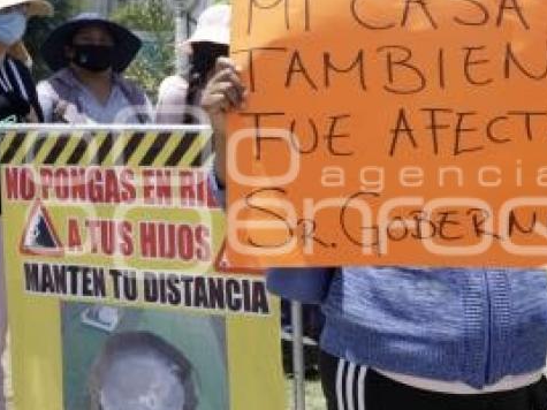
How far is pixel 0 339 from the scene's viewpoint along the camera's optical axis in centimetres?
465

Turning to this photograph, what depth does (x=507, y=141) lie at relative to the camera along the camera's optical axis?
2340 millimetres

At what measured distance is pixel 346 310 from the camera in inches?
94.4

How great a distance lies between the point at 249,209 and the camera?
2374mm

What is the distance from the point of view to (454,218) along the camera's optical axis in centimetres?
234

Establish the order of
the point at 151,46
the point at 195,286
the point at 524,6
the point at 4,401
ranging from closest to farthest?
the point at 524,6
the point at 195,286
the point at 4,401
the point at 151,46

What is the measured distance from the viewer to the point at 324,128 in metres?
2.38

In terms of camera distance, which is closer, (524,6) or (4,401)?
(524,6)

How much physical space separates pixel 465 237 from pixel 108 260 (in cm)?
188

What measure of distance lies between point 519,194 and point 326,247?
16.5 inches

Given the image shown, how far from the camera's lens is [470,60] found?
234cm

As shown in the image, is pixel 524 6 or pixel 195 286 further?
pixel 195 286

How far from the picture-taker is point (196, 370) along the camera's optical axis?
3.81 meters

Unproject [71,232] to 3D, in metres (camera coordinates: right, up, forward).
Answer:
(-0.70, -0.09, 4.01)

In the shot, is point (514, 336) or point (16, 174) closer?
point (514, 336)

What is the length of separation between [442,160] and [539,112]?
8.9 inches

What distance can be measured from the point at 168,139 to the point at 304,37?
146 cm

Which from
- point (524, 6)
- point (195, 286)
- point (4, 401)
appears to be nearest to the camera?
point (524, 6)

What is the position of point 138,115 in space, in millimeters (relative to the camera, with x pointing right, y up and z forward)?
(-633, 421, 5371)

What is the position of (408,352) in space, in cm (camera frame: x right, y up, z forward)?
(27, -30, 230)

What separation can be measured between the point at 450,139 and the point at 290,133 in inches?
13.3

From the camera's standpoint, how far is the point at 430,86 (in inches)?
92.7

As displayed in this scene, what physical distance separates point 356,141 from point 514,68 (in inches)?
14.3
